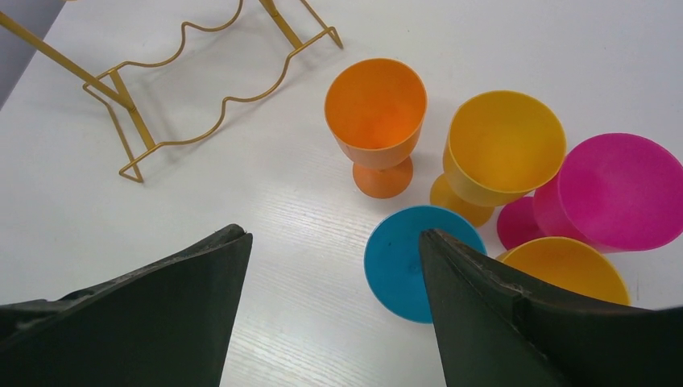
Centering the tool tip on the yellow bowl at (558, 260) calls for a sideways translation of 0.162 m to the right.
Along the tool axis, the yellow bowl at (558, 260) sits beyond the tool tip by 0.042 m.
